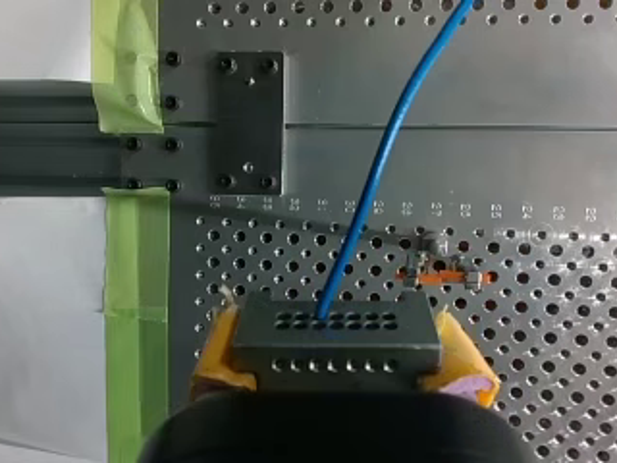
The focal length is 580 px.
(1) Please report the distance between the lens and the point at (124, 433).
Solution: Looks like 45.2 centimetres.
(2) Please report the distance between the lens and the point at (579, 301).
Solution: Looks like 38.5 centimetres.
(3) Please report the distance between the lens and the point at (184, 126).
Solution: Looks like 42.7 centimetres.
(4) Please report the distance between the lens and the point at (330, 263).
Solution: Looks like 41.3 centimetres.
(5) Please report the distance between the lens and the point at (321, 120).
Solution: Looks like 40.9 centimetres.
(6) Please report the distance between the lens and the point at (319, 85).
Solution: Looks like 40.7 centimetres.
